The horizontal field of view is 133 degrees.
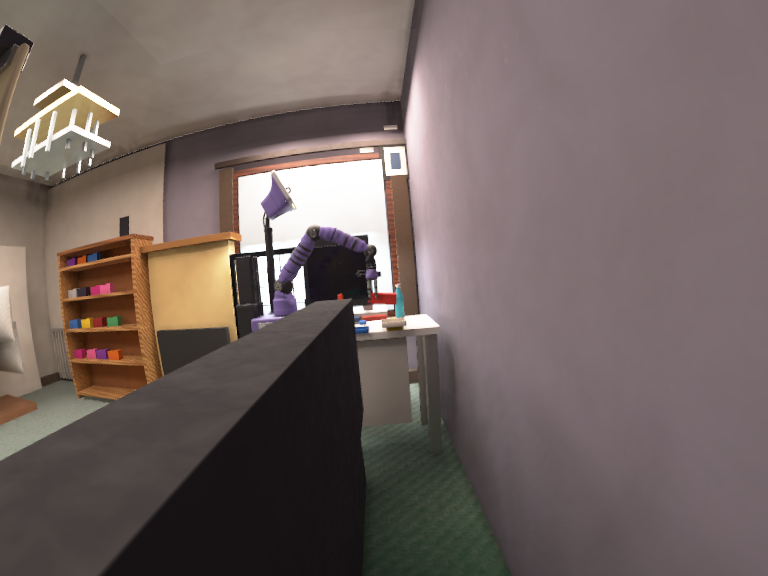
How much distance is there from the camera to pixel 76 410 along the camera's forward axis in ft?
7.062

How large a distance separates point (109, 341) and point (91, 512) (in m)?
3.939

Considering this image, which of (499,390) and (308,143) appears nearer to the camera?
(499,390)

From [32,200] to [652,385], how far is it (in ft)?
19.296

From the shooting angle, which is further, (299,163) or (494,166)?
(299,163)

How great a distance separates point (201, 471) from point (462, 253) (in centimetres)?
135.6

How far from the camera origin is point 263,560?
20.6 centimetres

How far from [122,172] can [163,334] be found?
2.140 metres

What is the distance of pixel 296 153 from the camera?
2.924 meters

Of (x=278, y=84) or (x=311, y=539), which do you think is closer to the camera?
(x=311, y=539)

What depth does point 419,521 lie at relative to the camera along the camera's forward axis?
119.1 cm

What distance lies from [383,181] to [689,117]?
2973mm

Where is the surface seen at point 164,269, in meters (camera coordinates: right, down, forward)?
(-2.032, -0.171, 2.590)

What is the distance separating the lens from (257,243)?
2.978 metres

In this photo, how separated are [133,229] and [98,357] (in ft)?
4.841

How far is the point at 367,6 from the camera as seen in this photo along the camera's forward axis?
160.5cm

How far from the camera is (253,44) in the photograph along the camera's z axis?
182.2 centimetres

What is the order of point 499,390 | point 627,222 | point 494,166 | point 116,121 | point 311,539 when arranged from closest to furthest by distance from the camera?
point 311,539
point 627,222
point 494,166
point 499,390
point 116,121

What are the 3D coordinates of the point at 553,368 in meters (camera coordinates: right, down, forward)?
(0.384, 0.182, 0.666)

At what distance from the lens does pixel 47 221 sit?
2890 millimetres

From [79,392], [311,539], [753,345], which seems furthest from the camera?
[79,392]

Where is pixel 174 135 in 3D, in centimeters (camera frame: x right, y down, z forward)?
(-235.7, -171.6, 292.1)

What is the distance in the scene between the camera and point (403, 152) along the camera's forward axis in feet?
9.725
